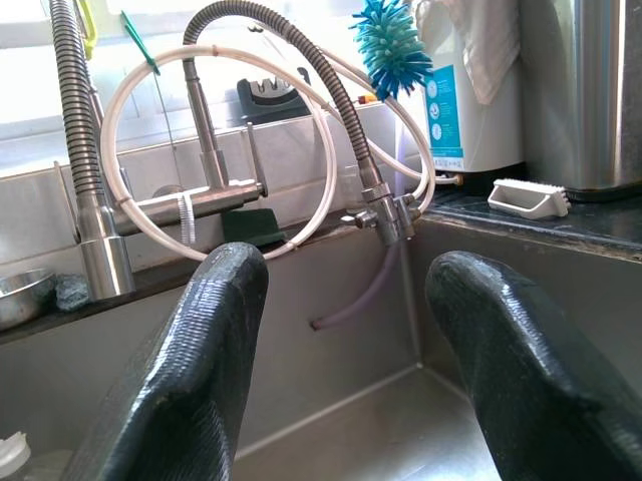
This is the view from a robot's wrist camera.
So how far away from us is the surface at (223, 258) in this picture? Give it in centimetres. 8.8cm
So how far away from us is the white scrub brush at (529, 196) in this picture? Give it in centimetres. 36.7cm
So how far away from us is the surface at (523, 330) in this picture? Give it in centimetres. 6.5cm
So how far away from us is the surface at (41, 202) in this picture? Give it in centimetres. 39.6cm
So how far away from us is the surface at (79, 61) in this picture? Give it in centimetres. 23.8cm
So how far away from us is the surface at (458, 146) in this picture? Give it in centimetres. 46.0cm
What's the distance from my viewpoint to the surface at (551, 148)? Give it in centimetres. 39.0cm
